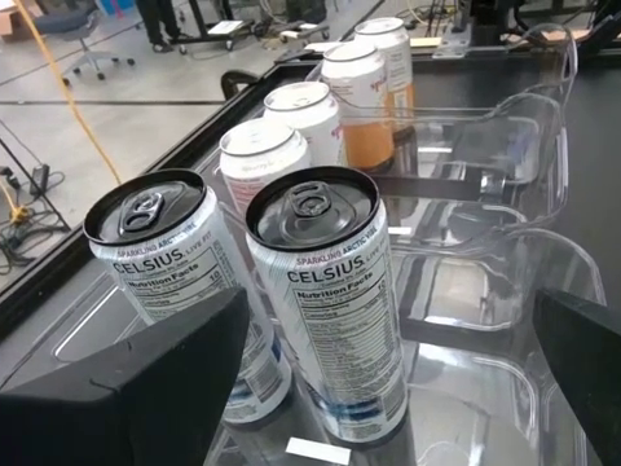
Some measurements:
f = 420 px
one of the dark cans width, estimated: 0.05 m
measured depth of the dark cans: 0.16 m
